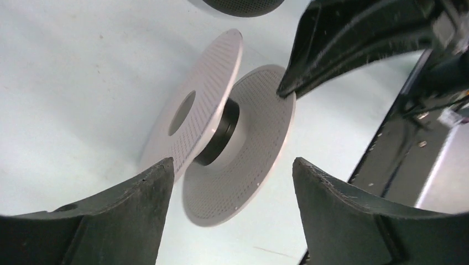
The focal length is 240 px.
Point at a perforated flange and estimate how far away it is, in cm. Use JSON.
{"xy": [219, 190], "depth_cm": 23.0}
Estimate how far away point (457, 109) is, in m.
0.456
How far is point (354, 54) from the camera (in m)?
0.177
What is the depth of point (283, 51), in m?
0.415
